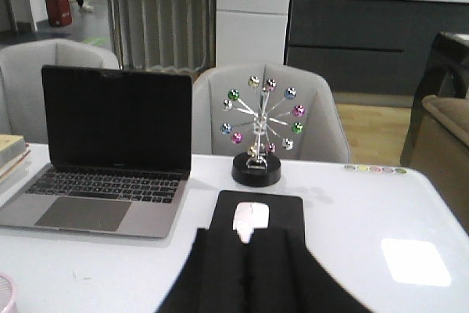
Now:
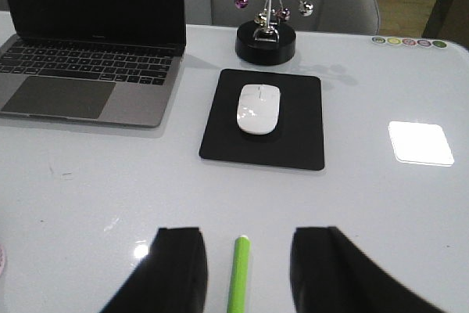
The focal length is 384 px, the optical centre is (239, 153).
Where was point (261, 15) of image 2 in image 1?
[252, 148]
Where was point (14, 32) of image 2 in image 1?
[48, 161]
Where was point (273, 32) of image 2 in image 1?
[262, 161]
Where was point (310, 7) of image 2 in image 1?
[291, 143]
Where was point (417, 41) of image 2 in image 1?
[382, 168]
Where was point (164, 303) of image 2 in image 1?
on the gripper
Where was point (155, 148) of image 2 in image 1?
[163, 256]
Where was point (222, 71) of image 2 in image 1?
[220, 192]
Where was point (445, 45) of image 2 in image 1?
[405, 172]
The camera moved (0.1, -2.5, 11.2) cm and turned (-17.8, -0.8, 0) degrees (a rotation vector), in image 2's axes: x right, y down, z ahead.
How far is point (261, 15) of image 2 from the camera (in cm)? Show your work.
Same point in image 1: (252, 148)
Lens distortion: small
With the camera's turn undone = (252, 148) rotated by (17.8, 0.8, 0) degrees = (258, 24)
Disparity in y = 24 - 15 = 9 px, too small to triangulate
Estimated depth ~ 64.2 cm
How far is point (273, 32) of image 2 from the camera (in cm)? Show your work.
Same point in image 1: (262, 161)
Lens distortion: small
With the camera's turn undone = (262, 161) rotated by (17.8, 0.8, 0) degrees = (269, 38)
Disparity in y = 38 - 32 = 6 px, too small to triangulate
Estimated depth ~ 64.9 cm
